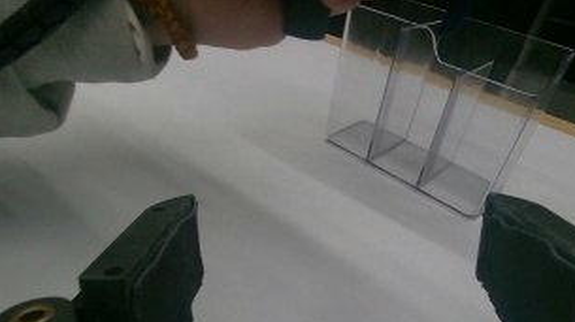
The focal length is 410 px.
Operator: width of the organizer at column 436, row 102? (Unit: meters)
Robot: ~0.126 m
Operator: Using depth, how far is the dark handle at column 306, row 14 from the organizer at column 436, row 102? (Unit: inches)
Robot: ~3.9 in
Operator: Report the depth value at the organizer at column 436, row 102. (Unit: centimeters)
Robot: ~24.4 cm
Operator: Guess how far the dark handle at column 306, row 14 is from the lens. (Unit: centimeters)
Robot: ~18.9 cm
